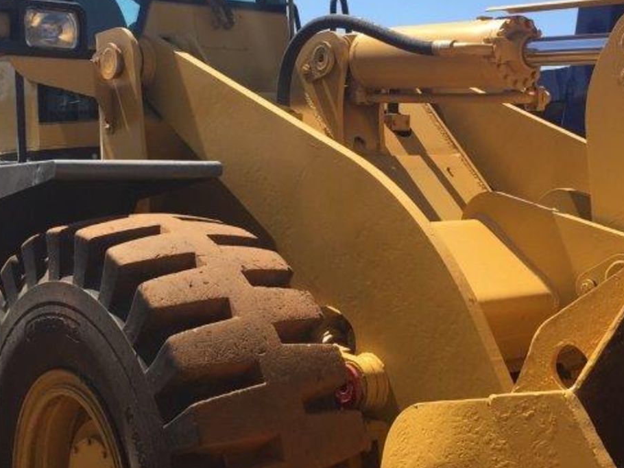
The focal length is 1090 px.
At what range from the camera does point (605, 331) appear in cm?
194

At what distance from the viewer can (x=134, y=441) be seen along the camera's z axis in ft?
8.81

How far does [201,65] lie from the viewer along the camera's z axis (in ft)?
12.2

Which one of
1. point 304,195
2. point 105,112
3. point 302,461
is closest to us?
point 302,461

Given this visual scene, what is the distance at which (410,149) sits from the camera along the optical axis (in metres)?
4.36

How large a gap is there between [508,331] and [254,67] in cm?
191

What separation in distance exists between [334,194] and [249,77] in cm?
163

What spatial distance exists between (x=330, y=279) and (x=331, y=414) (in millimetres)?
594

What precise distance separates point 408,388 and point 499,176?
75.0 inches

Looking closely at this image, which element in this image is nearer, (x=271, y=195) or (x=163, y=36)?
(x=271, y=195)

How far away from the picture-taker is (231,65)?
4.61 m

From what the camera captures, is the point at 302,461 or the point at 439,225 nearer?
the point at 302,461

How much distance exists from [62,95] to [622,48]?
2.28 m

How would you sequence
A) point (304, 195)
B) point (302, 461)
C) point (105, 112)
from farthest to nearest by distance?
point (105, 112)
point (304, 195)
point (302, 461)

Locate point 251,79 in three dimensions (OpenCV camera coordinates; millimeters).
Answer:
(-255, -654, 4625)

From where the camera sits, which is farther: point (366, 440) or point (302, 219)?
point (302, 219)

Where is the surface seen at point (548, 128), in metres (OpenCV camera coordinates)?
(0.97, -0.43, 4.44)

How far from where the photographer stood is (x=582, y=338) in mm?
1979

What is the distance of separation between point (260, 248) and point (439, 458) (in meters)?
1.12

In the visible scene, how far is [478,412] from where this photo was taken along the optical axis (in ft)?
6.45

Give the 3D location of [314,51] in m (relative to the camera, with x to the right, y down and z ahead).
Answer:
(0.01, -0.65, 3.87)

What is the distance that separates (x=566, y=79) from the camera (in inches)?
266

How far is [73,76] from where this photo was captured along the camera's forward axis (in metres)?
4.16
